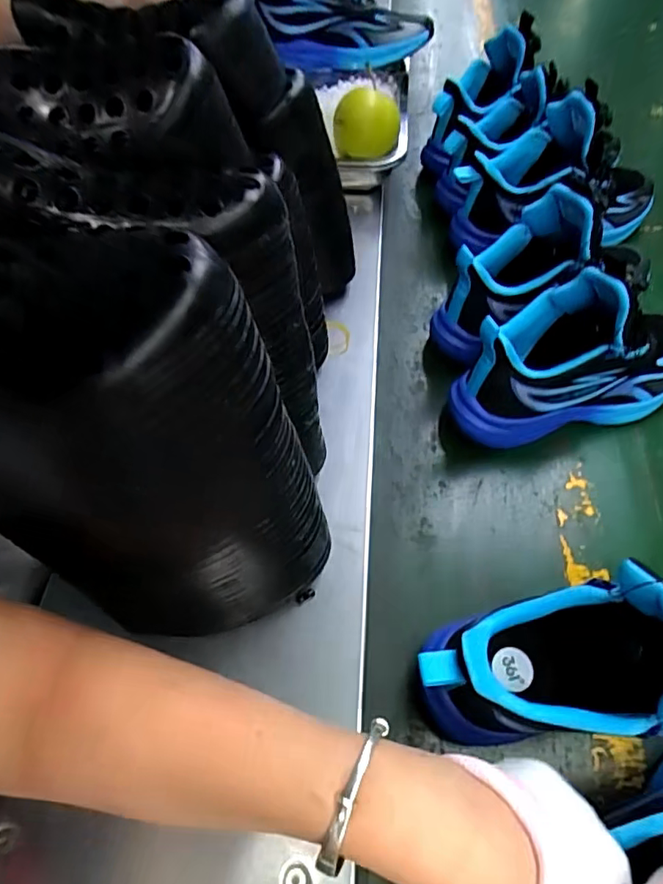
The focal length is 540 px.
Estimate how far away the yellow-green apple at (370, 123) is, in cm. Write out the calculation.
Opposite edges: (366, 85), (366, 161)
Physical span ≈ 8.8 cm
Span in pixels = 161 - 85 = 76 px
Distance from the camera = focal length * physical span / span in pixels = 540 * 8.8 / 76 = 62.5 cm
